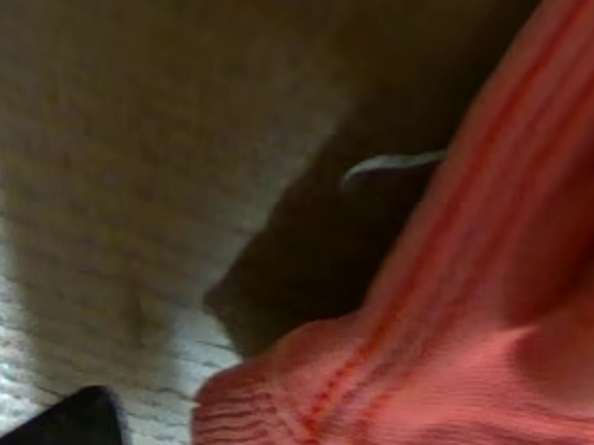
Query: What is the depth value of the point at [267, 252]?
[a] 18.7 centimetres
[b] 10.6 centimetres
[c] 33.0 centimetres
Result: [b] 10.6 centimetres
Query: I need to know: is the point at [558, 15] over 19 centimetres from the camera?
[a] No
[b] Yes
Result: [a] No
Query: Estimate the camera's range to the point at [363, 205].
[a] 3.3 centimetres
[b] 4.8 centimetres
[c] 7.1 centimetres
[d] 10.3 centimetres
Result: [d] 10.3 centimetres
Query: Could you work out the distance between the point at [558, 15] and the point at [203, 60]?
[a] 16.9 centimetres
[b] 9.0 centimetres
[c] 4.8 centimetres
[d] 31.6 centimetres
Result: [c] 4.8 centimetres
